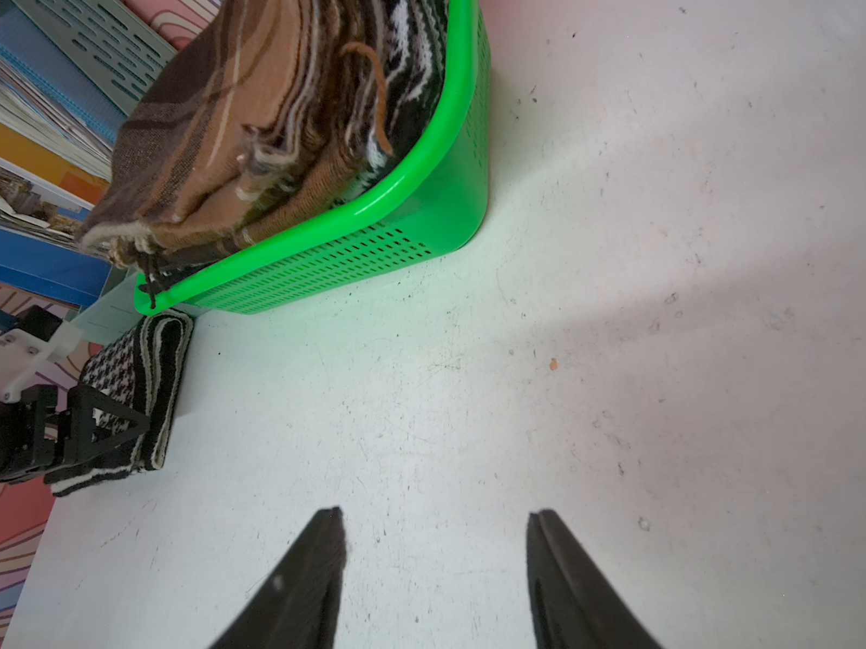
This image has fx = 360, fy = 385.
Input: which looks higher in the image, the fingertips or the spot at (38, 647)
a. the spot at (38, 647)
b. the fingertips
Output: b.
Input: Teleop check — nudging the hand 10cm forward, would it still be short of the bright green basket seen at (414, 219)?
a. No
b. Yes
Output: b.
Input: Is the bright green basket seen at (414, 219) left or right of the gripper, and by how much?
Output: 18mm left
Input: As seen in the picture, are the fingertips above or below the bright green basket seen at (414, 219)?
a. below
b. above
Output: a.
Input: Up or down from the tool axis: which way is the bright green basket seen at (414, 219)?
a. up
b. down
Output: a.
